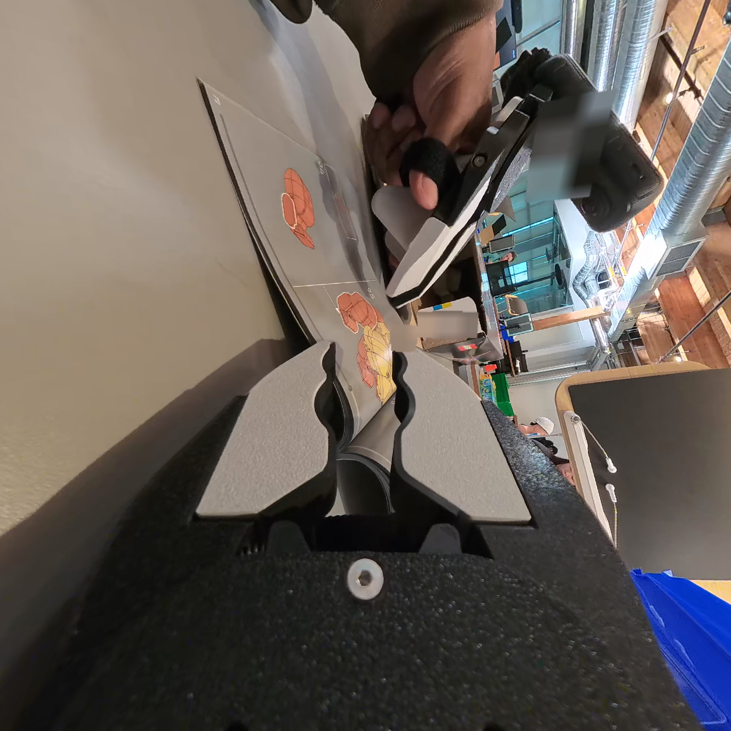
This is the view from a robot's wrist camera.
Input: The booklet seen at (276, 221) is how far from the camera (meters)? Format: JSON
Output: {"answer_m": 0.162}
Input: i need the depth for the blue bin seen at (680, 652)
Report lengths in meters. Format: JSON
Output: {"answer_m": 0.198}
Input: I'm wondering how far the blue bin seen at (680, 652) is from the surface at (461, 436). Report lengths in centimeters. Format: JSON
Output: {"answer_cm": 26.9}
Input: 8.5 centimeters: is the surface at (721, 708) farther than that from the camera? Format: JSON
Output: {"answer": true}
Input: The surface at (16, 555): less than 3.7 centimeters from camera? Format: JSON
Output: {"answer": false}
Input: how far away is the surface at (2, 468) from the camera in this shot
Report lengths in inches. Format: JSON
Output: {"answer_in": 2.5}
